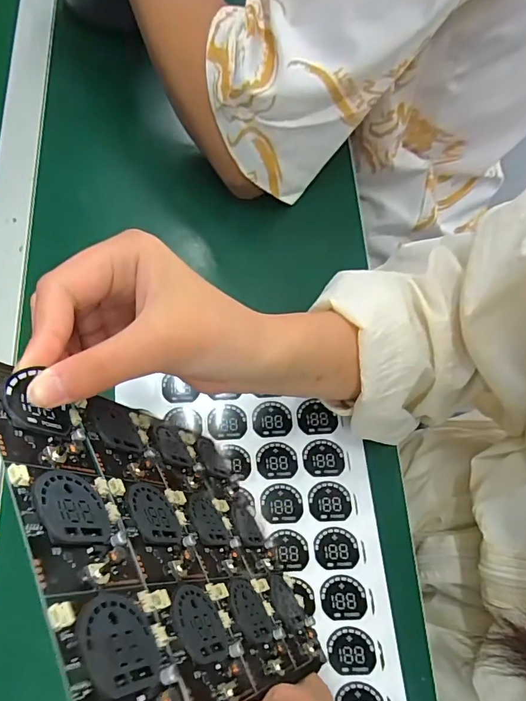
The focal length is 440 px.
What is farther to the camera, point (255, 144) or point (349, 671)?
point (255, 144)

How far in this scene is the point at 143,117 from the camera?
0.513m

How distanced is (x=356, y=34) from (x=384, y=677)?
41.7 cm

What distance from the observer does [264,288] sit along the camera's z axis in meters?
0.442

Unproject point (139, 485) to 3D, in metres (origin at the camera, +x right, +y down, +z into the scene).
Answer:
(-0.056, 0.062, 0.184)

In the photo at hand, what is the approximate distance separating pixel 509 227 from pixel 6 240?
0.385 metres

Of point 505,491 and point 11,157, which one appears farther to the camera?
point 11,157

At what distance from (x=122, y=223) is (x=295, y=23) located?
7.59 inches

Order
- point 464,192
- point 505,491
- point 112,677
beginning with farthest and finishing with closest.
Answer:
point 464,192, point 505,491, point 112,677

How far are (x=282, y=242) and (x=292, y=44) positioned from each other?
13.1 centimetres

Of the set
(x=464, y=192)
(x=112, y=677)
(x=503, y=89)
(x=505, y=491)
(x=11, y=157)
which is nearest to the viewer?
(x=112, y=677)

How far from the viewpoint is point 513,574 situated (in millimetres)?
291

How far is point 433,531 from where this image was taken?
366 mm

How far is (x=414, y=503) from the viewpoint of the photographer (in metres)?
0.387

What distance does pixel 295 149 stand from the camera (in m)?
0.411

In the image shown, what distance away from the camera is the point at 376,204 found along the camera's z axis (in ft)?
2.010

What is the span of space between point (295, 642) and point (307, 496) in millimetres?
113

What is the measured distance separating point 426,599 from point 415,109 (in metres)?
0.461

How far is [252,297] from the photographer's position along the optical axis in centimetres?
44.0

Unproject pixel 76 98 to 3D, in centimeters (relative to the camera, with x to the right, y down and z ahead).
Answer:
(-19.9, -24.2, 50.3)

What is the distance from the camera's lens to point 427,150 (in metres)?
0.586

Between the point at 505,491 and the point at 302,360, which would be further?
the point at 505,491

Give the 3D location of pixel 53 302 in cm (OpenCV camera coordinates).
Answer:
(-8.6, -1.7, 17.6)
